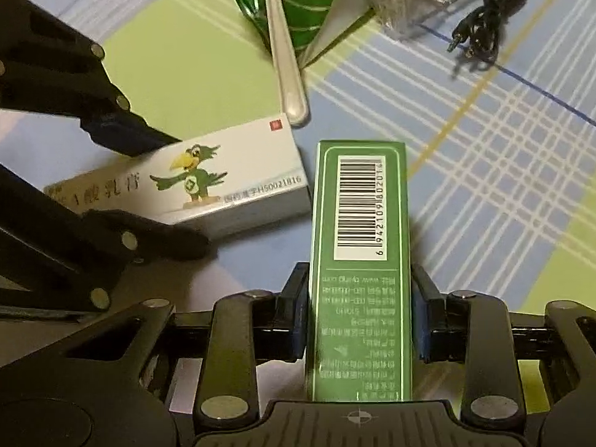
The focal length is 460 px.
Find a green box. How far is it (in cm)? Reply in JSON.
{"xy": [361, 261], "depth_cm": 12.2}
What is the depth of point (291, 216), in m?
0.202
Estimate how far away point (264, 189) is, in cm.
18.3
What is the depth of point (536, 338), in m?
0.084
